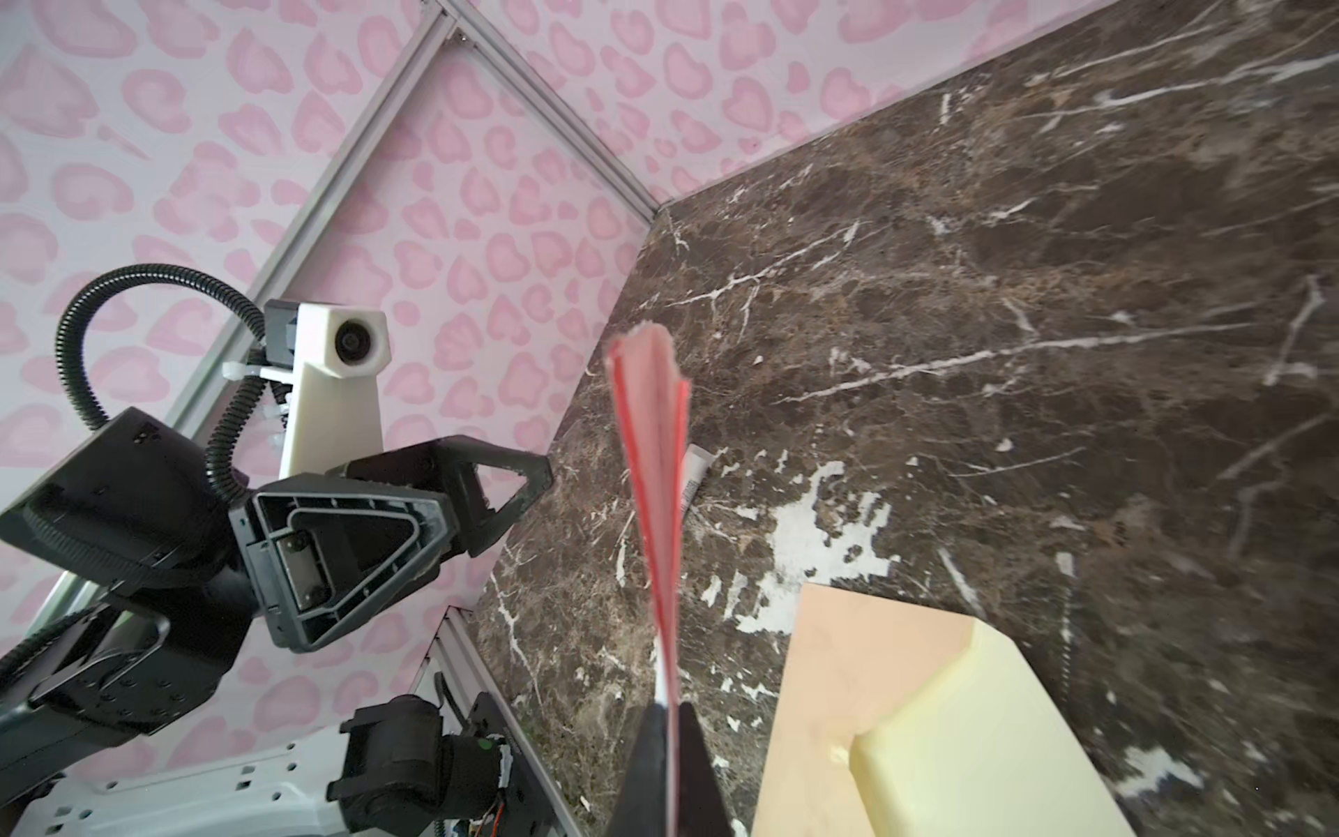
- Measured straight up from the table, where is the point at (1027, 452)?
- 0.000 metres
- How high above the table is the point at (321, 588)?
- 0.267 metres
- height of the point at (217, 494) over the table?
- 0.314 metres
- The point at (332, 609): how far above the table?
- 0.262 metres
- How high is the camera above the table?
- 0.306 metres
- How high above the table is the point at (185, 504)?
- 0.322 metres
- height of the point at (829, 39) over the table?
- 0.070 metres
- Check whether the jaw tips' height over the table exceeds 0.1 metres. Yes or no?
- yes
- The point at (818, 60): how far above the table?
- 0.057 metres
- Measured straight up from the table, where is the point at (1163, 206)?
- 0.000 metres
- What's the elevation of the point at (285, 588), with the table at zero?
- 0.278 metres
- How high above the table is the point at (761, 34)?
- 0.112 metres
